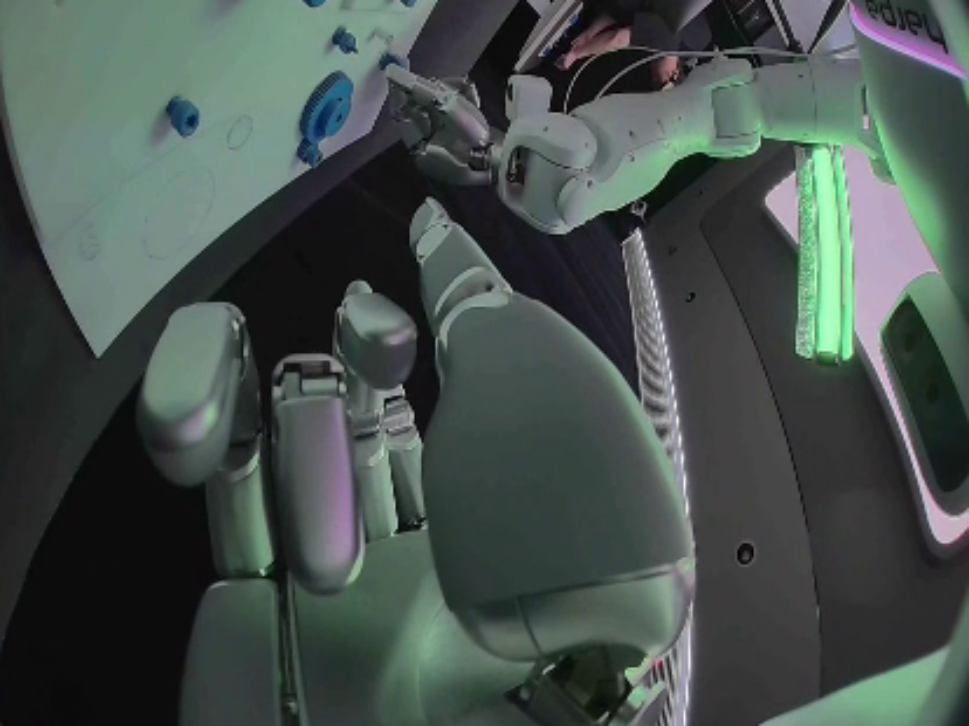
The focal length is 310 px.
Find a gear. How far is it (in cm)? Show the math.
Position in the image: (324, 108)
Edge pixels: (299, 156), (346, 78)
Size in the image = √((346 − 299)² + (156 − 78)²) = 91 px
True size ≈ 7.5 cm
Depth = focal length × true size ÷ size in the image = 310 × 7.5 ÷ 91 = 25.5 cm
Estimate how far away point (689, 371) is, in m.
1.463
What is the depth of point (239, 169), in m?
0.201
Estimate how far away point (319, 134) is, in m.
0.259
